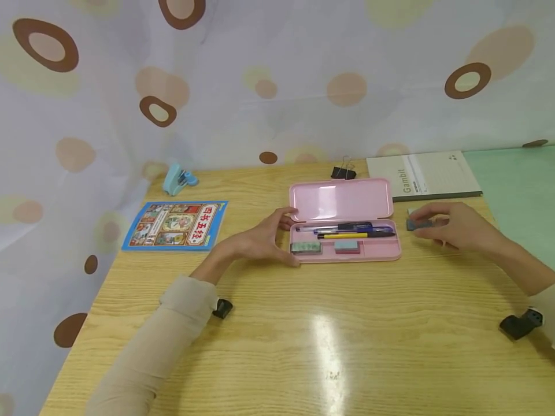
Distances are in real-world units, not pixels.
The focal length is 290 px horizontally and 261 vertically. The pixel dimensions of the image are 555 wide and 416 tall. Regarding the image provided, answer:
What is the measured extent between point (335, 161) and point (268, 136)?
0.170 metres

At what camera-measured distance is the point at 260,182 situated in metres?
0.696

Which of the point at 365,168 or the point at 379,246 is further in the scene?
the point at 365,168

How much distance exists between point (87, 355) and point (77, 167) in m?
0.368

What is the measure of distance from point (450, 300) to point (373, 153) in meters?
0.377

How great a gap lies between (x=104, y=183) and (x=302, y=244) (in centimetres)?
43.4

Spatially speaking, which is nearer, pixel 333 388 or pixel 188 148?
pixel 333 388

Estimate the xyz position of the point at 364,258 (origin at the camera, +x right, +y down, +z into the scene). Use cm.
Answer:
(15.7, 10.0, 50.5)

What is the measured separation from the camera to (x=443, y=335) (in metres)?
0.404

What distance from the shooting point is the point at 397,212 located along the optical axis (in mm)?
562

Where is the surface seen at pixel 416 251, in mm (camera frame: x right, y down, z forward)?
(249, 86, 498)

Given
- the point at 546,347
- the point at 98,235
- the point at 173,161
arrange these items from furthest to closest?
1. the point at 173,161
2. the point at 98,235
3. the point at 546,347

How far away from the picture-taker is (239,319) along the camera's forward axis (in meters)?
0.488

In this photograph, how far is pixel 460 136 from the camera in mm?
586

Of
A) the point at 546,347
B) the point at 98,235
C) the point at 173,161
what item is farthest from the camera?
the point at 173,161

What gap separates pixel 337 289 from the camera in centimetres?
48.2

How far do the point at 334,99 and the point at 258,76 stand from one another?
5.96 inches

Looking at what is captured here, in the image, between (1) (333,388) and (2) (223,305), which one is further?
(2) (223,305)

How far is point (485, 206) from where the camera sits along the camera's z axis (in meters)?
0.518

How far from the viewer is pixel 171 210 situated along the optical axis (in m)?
0.669

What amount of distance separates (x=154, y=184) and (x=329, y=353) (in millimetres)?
604

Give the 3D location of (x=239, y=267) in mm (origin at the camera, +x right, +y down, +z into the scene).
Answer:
(-72, 124, 548)

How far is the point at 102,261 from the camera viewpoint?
0.654 m
